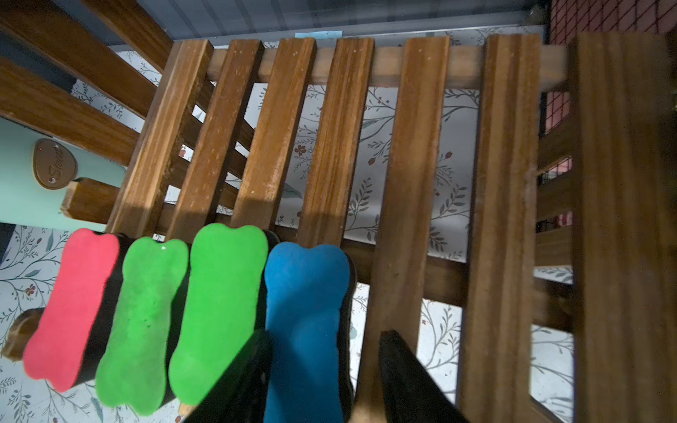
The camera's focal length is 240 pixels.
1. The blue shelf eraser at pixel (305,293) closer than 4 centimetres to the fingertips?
yes
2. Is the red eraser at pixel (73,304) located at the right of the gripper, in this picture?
no
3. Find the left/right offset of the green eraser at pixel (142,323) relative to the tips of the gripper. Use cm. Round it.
left by 9 centimetres
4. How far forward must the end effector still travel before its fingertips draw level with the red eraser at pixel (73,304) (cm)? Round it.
around 2 centimetres
